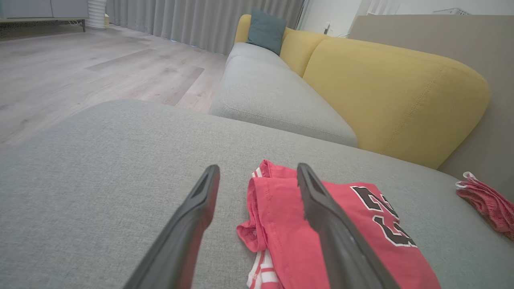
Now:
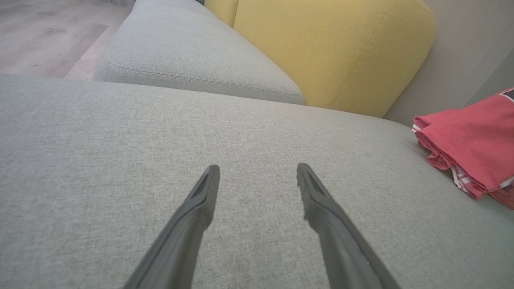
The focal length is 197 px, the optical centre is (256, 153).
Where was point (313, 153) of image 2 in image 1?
[354, 178]
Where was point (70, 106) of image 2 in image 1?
[223, 131]
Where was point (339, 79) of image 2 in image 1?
[391, 130]
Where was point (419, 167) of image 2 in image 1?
[445, 207]
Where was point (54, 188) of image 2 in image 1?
[230, 166]
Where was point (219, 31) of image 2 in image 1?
[293, 82]
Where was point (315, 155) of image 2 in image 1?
[355, 179]
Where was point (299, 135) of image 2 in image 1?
[346, 166]
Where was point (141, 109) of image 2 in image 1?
[255, 137]
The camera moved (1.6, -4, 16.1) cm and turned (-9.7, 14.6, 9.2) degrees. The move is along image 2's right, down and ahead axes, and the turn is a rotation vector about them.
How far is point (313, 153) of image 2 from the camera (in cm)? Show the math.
Match in image 1: (354, 178)
Lens distortion: small
Without the rotation = (354, 178) rotated by (9.7, -14.6, -9.2) degrees = (297, 133)
Parallax in y = 133 - 153 = -20 px
Pixels from centre = 133 - 153 = -20 px
Depth = (focal length × move down - pixels from centre × move ahead) / parallax = (197 × (-4) - (-20) × 16.1) / (-20) = (-788 - (-322)) / (-20) = -466 / (-20) = 23.3 cm
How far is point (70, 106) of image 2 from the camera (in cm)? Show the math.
Match in image 1: (223, 131)
Lens distortion: too large to triangulate
Depth by eye ≈ 19.0 cm
